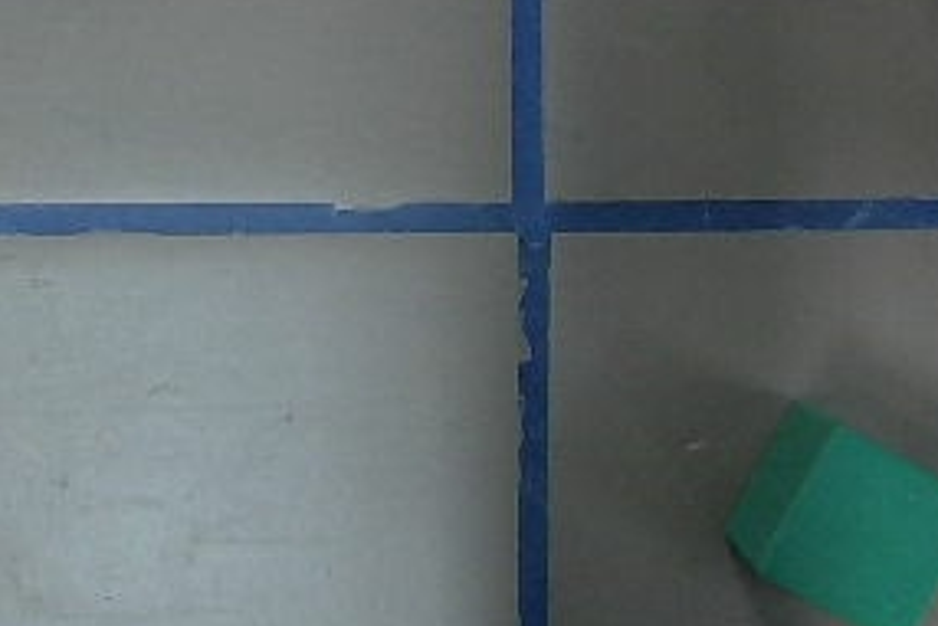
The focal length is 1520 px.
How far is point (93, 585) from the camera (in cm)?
49.4
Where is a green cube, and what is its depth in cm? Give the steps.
Location: (841, 522)
Edges: (809, 601), (888, 454)
Size in the image = √((888 − 809)² + (601 − 454)²) = 167 px
Physical size ≈ 4.8 cm
Depth = focal length × physical size ÷ size in the image = 1520 × 4.8 ÷ 167 = 43.7 cm
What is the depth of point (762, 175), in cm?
48.1
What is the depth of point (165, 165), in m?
0.48
